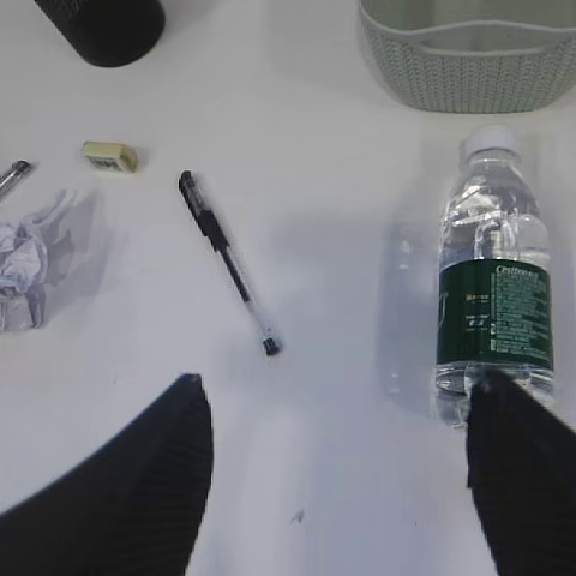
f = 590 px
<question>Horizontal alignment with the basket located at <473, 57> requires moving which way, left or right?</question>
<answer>right</answer>
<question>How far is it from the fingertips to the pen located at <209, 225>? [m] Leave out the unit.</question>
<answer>0.302</answer>
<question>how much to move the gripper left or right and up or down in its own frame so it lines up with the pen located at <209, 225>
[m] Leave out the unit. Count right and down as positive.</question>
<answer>-0.081, 0.069</answer>
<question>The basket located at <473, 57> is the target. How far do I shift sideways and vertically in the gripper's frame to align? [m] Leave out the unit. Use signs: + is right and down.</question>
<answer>0.083, -0.042</answer>
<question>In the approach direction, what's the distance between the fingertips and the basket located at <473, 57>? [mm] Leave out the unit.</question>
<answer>252</answer>
